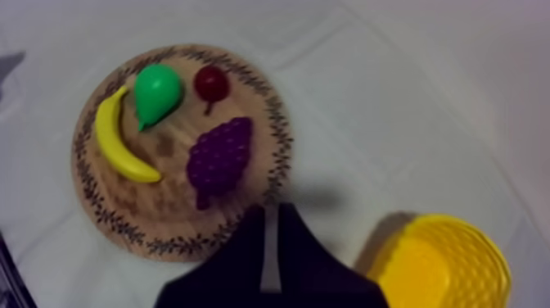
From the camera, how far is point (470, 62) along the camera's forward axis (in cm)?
44.6

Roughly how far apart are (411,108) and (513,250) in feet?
0.958

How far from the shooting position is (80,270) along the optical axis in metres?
0.329

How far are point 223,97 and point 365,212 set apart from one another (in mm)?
236

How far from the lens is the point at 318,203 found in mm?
392

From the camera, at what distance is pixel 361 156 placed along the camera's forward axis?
41.7 centimetres

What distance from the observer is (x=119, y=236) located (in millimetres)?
341

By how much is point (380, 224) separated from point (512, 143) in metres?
0.274

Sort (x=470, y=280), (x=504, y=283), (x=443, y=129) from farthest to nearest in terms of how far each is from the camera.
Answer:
(x=443, y=129) > (x=470, y=280) > (x=504, y=283)

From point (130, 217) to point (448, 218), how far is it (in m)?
0.365

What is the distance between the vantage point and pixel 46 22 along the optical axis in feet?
1.402

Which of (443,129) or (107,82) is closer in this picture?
(107,82)

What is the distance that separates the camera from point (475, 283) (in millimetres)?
333

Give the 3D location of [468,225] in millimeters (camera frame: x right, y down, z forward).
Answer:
(197, 75, 293)

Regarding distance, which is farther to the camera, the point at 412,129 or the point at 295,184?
the point at 412,129

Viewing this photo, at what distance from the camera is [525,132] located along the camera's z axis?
16.59 inches

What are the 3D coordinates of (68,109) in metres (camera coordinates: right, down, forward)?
(-0.319, -0.068, 0.389)
